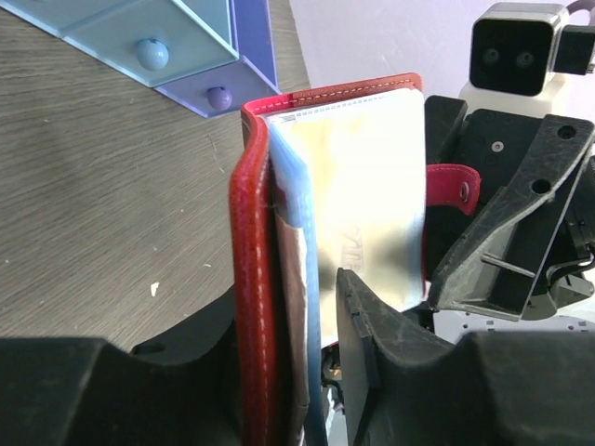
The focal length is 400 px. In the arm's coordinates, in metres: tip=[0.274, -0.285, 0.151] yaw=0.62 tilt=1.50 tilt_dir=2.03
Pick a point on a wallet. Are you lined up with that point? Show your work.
Wallet: pixel (452, 180)
Going straight down, the gripper lands at: (41, 316)
Offset right in the image ≈ 0.037 m
Offset up in the image ≈ 0.050 m
Image right, in the arm's axes = (cos(yaw), sin(yaw)) = (cos(0.62), sin(0.62)) = (0.814, 0.581)
Image up, in the arm's axes = (-sin(yaw), cos(yaw)) = (-0.581, 0.814)
Move = offset right * image right + offset up * image up = 0.037 * (0.814, 0.581) + 0.050 * (-0.581, 0.814) = (0.001, 0.062) m
Goal = tip + move = (0.274, -0.285) + (0.001, 0.062) = (0.275, -0.223) m
Length of the move = sqrt(0.001^2 + 0.062^2) = 0.062 m
Lined up (within 0.02 m)? 0.062 >= 0.02, so no
